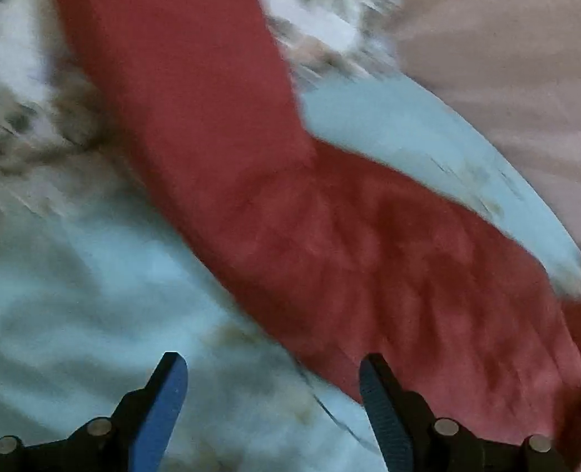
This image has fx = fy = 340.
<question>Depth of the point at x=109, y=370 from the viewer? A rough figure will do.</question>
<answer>123 mm.</answer>
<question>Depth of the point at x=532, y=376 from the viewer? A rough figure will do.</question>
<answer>166 mm.</answer>
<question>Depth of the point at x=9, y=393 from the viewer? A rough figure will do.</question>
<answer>95 mm.</answer>
